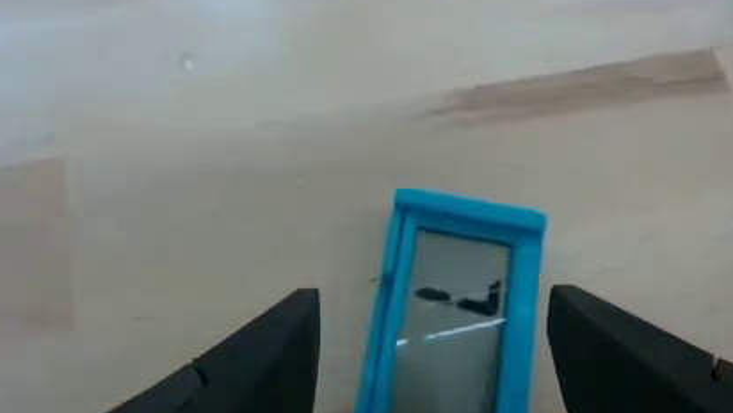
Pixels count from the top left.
Projected onto the approach axis, the distance from the fingertips to the blue box at pixel (449, 346) comes to 2 cm.
For the fingers to point right at the blue box at pixel (449, 346), the wrist-cam view says move down.
